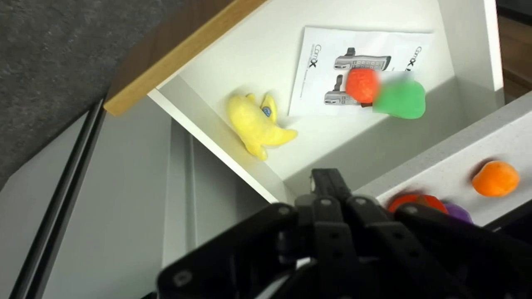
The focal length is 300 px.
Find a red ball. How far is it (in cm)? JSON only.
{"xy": [362, 85], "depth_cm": 48.6}
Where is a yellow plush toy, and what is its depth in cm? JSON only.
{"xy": [254, 124], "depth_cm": 47.7}
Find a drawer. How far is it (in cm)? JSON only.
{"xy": [332, 152], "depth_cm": 59.8}
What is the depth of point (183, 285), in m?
0.08
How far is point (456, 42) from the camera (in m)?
0.49
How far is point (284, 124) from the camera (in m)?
0.54
